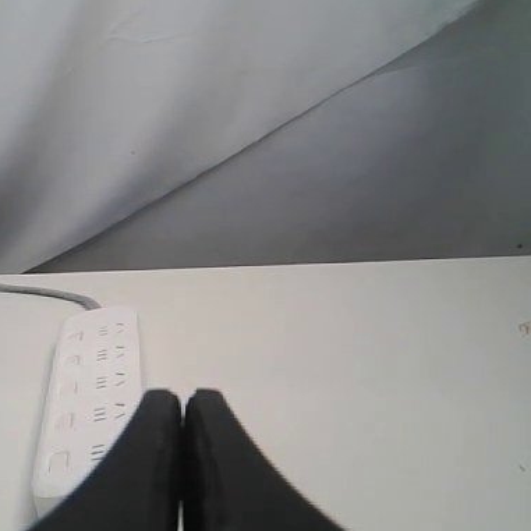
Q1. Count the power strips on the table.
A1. Just one

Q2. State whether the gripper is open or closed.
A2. Closed

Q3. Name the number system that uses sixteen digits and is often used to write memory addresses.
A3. Hexadecimal

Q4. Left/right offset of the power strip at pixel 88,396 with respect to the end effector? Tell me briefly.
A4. About 6.1 cm left.

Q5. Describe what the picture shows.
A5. A dark gripper reaches over a white tabletop with a white power strip on the left and a grey-white sheet hanging behind it.

